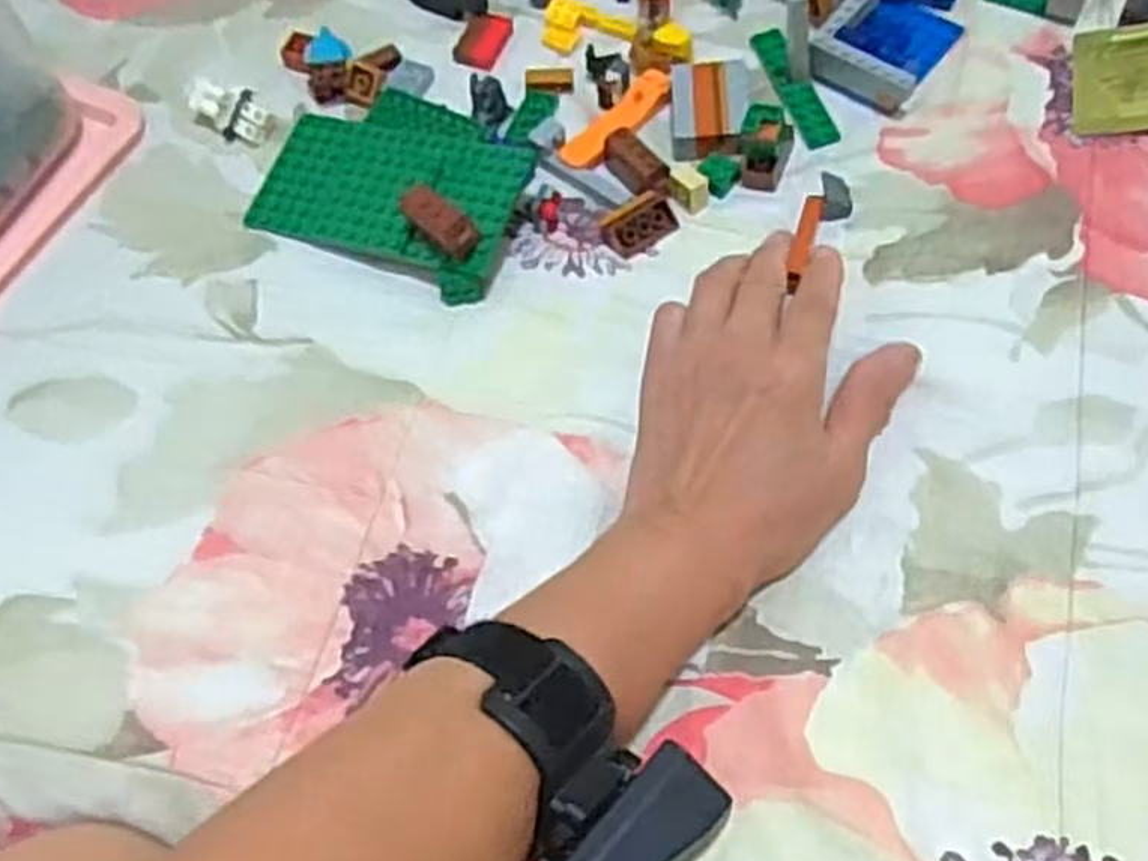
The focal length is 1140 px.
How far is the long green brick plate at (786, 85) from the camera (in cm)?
54.9
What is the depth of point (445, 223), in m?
0.476
